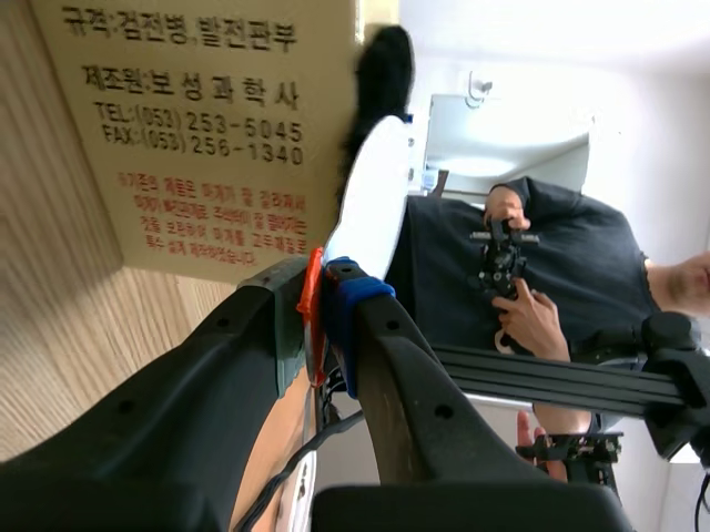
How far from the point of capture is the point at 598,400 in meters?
0.764

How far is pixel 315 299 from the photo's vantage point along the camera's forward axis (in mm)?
102

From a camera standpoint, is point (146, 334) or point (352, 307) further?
point (146, 334)

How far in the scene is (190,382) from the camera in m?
0.066

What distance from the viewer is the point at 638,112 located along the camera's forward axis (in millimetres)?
2444

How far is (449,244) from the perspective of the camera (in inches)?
37.17

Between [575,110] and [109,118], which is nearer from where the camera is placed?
[109,118]

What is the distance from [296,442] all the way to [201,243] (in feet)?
1.798

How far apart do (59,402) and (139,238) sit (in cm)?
7.0

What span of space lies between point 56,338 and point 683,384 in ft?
3.025

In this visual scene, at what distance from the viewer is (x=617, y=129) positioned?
97.26 inches

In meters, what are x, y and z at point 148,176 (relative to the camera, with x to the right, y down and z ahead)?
(-0.079, -0.032, 0.160)

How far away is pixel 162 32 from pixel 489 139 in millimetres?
3016

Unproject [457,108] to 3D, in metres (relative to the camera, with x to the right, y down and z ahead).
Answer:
(0.591, -0.957, 2.663)

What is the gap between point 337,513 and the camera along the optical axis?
0.131ft

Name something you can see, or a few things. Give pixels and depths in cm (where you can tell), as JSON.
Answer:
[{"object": "white paddle", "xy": [373, 200], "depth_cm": 14.5}, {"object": "thin black cable", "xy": [332, 428]}]

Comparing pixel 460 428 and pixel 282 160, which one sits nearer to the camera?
pixel 460 428

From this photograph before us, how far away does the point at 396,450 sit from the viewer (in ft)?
0.226
